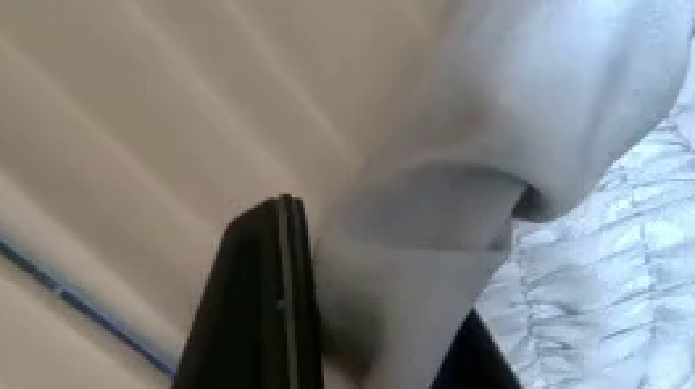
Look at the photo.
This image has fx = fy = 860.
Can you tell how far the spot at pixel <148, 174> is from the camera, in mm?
That's 779 millimetres.

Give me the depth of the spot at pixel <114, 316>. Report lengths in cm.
Estimated at 74.1 centimetres.

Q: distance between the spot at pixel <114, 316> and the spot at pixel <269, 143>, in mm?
It comes to 215 millimetres.

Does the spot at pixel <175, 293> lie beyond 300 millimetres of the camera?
yes

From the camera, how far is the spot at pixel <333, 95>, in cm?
The camera is 88.2 centimetres from the spot at pixel <333, 95>.

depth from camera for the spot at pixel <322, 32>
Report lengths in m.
Maybe 0.832 metres.

